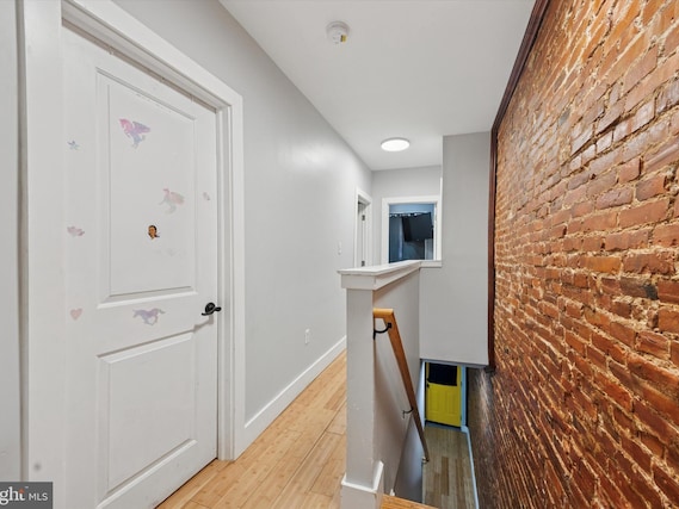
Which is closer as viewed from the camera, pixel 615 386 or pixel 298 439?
pixel 615 386

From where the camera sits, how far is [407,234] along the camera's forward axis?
5636 millimetres

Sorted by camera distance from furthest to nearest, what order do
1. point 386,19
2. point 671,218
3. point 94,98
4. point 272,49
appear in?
point 272,49 → point 386,19 → point 94,98 → point 671,218

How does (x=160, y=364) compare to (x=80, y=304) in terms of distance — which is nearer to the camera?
(x=80, y=304)

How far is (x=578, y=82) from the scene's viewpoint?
1.03 meters

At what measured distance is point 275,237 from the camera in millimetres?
2041

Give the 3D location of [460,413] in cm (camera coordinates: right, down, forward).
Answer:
(178, 233, 408)

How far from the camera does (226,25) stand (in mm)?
1585

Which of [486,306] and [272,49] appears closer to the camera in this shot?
[272,49]

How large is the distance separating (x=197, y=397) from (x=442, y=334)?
8.47 ft

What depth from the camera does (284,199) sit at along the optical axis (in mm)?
2152

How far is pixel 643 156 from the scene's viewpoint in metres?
0.69

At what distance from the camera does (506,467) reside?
6.33 feet

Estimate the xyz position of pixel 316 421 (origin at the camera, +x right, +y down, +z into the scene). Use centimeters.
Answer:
(-15, 116, 199)

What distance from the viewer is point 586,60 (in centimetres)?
97

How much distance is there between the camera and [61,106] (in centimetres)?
93

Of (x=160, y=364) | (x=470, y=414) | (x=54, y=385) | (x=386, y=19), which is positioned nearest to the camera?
(x=54, y=385)

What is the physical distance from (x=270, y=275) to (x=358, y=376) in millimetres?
966

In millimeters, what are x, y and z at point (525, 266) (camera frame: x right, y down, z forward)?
(1192, 77, 1757)

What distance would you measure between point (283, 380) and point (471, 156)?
2919mm

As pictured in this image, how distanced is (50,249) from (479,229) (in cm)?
325

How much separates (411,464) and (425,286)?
1.76 metres

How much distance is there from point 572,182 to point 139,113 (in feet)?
5.87
